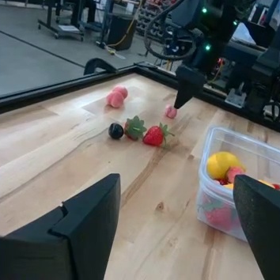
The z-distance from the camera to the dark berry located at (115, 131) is 434 millimetres.
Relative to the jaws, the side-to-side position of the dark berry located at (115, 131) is 77 millimetres left.
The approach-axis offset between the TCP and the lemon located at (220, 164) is 255 millimetres.
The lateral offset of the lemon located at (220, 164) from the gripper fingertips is 89 millimetres right.
